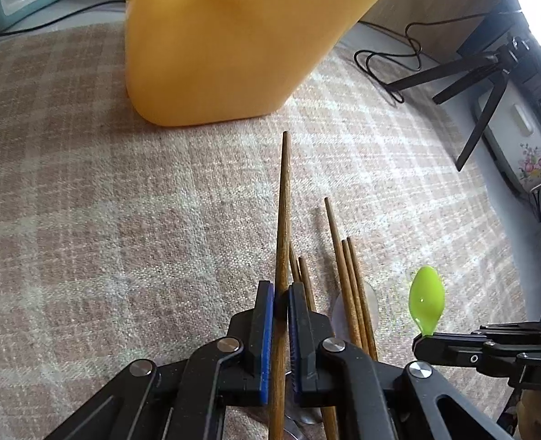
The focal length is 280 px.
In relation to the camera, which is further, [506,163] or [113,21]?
[506,163]

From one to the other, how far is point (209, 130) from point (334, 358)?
0.16 meters

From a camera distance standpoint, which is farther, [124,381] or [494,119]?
[494,119]

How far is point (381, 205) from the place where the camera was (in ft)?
0.73

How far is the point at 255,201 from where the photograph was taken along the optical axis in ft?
0.57

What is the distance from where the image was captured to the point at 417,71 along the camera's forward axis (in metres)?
0.41

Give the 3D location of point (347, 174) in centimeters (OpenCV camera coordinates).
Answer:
(6.2, -3.7, 21.9)

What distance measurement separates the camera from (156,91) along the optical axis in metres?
0.14

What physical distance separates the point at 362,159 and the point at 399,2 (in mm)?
405

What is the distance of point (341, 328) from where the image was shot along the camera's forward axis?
16.4 centimetres

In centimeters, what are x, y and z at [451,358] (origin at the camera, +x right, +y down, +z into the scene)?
(10.7, 8.3, 12.6)

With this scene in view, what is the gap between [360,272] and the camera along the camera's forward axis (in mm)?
177

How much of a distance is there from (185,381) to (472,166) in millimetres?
469

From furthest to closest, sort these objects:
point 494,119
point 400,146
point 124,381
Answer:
point 494,119, point 400,146, point 124,381

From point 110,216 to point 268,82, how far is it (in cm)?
12.0

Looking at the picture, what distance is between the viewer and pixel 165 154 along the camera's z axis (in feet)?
0.53

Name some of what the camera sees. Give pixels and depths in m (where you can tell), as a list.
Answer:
- black cable (387,59)
- black tripod (492,104): 0.251 m
- yellow bin (232,32): 0.105 m
- red-tipped chopstick (283,223)
- pink-and-white plaid cloth (73,186): 0.129 m

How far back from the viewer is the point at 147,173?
152mm
